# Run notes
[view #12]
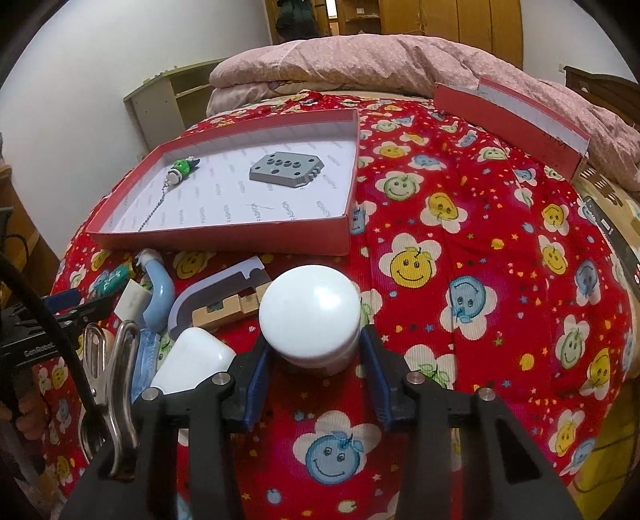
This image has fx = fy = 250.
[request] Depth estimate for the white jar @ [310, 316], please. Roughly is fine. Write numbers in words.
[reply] Ninety-one millimetres
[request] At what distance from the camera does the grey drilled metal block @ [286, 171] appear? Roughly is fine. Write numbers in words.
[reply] One hundred ninety-nine millimetres
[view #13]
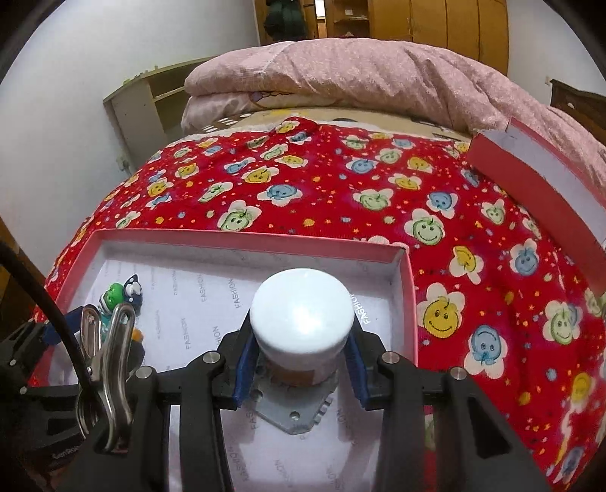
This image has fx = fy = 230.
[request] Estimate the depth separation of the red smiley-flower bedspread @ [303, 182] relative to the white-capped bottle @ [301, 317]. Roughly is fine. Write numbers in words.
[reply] One hundred forty-six millimetres
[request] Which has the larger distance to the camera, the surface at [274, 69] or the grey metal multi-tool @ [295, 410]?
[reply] The surface at [274, 69]
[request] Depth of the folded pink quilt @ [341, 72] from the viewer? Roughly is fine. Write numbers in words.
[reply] Four hundred twenty-eight millimetres
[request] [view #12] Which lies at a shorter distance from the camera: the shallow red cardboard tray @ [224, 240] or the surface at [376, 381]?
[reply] The surface at [376, 381]
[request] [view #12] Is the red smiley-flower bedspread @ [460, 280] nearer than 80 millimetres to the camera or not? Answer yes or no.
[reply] No
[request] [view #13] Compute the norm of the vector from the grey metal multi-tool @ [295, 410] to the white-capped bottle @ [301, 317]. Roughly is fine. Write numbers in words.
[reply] Fifty-five millimetres
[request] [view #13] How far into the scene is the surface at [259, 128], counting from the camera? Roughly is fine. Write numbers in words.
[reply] Three hundred seventy millimetres
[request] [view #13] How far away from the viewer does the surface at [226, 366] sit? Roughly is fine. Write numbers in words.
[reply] Seventy-four millimetres
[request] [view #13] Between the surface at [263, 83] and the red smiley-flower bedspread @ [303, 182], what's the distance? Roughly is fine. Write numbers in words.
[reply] Four hundred forty-seven millimetres
